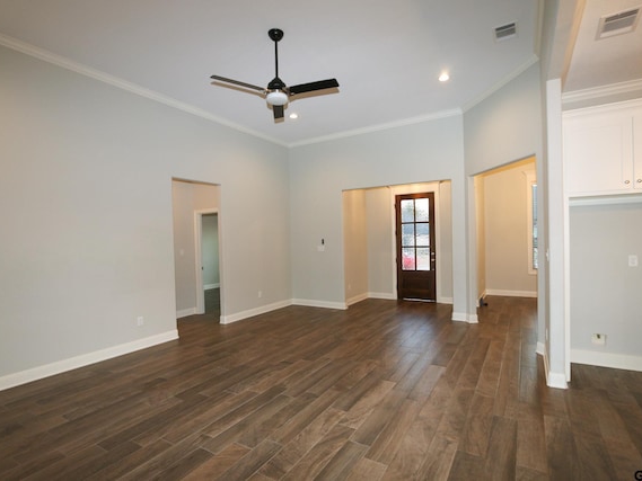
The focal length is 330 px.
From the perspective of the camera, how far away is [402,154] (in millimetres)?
5951

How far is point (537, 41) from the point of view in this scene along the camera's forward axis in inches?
133

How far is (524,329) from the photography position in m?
4.87

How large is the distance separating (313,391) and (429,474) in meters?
1.37

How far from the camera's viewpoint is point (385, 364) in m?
3.72

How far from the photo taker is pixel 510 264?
7.48 metres

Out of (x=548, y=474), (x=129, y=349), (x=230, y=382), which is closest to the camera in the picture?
(x=548, y=474)

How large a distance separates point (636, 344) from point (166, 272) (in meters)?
5.62

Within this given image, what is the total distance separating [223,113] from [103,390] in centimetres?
419

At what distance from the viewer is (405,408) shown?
2.74 metres

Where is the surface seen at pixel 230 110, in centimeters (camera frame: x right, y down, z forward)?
(-144, -208, 534)

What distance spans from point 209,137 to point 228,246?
6.05 feet

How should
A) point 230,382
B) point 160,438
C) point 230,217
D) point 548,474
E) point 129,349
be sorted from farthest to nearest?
point 230,217, point 129,349, point 230,382, point 160,438, point 548,474

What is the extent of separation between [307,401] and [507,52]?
423 cm

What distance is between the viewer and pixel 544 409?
2.62m

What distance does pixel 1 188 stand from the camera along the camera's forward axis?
3391mm

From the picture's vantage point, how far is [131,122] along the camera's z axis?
4.46m

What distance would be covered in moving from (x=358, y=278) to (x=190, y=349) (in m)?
4.02

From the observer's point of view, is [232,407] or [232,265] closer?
[232,407]

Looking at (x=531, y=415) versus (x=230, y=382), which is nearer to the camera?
(x=531, y=415)

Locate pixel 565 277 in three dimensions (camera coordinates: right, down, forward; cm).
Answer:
(221, 33, 291)

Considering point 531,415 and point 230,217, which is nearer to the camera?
point 531,415

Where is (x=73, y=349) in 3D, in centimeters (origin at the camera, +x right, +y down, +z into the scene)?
(-283, 125, 386)
